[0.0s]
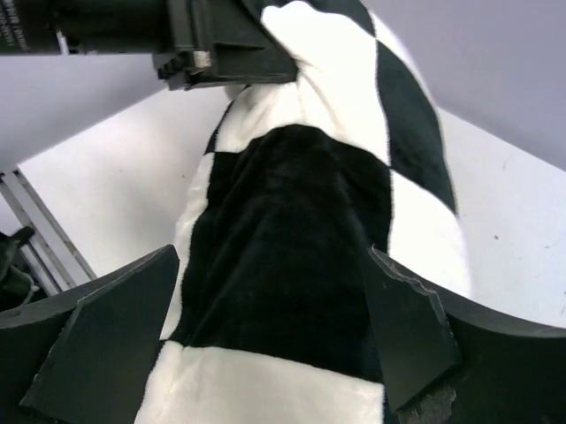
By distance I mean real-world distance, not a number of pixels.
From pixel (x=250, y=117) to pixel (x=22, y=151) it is 656 millimeters.
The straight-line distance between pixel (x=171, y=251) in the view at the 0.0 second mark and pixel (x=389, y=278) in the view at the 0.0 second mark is 89 millimeters.
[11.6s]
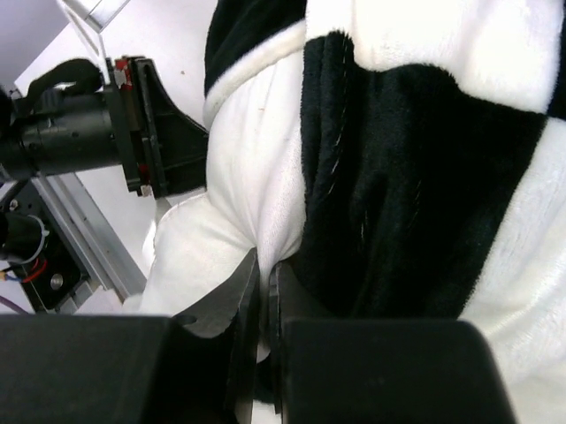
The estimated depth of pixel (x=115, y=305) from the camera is 423 millimeters.
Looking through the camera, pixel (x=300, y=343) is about 32 millimeters away.
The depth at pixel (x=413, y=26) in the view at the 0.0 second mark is 669 millimeters.
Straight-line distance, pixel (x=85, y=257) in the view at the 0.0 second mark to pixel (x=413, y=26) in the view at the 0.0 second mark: 723 millimeters.
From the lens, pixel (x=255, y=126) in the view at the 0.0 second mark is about 264 millimeters away.
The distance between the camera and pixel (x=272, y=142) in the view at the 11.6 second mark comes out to 144 millimeters.
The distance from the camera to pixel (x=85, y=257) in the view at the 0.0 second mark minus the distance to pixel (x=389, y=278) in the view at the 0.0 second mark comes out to 417 millimeters.
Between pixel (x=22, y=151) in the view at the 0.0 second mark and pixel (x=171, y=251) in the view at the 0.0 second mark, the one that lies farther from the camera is pixel (x=22, y=151) in the view at the 0.0 second mark.
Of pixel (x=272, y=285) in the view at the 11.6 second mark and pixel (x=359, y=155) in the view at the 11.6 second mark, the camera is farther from pixel (x=359, y=155) in the view at the 11.6 second mark.
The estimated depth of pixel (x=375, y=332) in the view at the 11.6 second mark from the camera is 33 millimeters.
